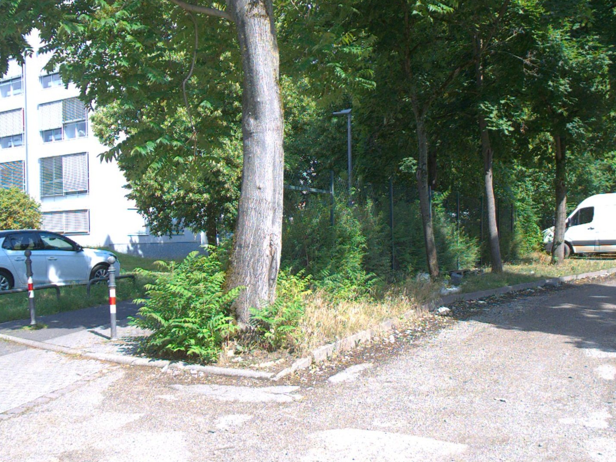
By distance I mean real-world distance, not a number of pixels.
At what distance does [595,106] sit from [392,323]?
43.5 feet

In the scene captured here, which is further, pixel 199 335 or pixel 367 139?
pixel 367 139

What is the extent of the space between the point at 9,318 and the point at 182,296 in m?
4.64

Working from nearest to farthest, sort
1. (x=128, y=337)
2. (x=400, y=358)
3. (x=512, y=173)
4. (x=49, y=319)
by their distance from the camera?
1. (x=400, y=358)
2. (x=128, y=337)
3. (x=49, y=319)
4. (x=512, y=173)

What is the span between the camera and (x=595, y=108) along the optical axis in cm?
2009

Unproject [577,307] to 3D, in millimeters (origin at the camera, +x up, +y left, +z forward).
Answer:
(-1251, -4587, 12100)

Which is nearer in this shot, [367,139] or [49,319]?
[49,319]

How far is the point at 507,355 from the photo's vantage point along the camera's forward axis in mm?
8013

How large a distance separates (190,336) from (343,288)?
10.9ft

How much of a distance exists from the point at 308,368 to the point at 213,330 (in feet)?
3.78

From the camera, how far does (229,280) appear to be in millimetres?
8045

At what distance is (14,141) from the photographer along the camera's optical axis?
43.4 metres

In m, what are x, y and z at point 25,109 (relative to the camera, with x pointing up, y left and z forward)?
(7.18, 17.48, 42.64)

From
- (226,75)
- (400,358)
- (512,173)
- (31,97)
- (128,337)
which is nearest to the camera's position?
(400,358)

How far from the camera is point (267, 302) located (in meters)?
7.80

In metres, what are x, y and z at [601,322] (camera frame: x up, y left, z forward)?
(-1.28, -4.29, 10.39)

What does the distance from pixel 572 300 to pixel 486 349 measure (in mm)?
5467

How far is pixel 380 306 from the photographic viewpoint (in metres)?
10.6

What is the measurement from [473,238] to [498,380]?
1362cm

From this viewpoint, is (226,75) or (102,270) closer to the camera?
(226,75)

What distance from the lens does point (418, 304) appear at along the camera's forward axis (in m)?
11.5

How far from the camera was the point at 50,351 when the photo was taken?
28.2 ft

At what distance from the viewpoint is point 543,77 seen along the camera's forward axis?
16.3 meters
